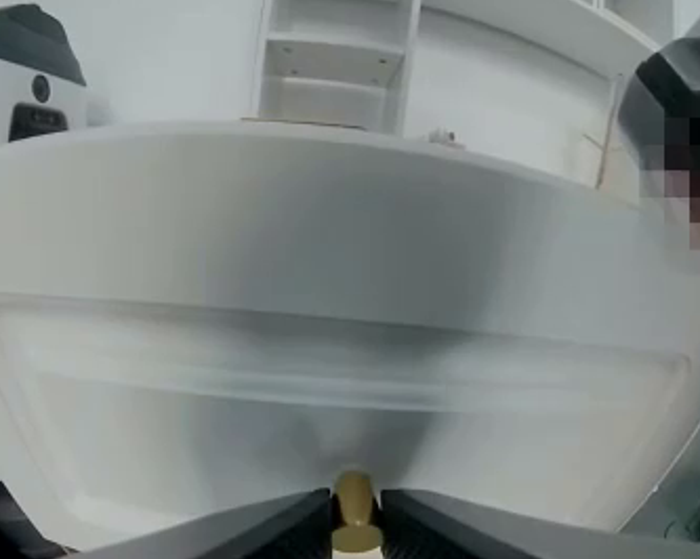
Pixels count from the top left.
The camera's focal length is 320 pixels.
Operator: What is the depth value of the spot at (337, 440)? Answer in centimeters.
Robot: approximately 10.6 cm
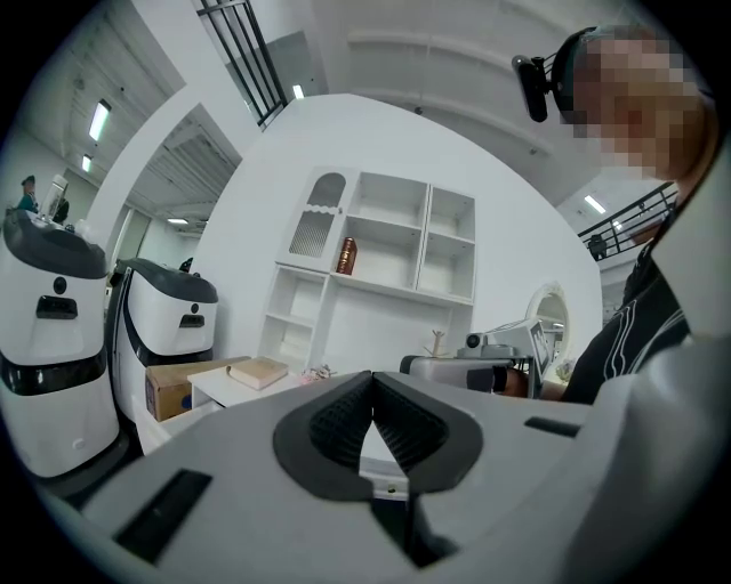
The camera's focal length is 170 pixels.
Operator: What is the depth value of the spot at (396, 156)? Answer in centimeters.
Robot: approximately 120.6 cm
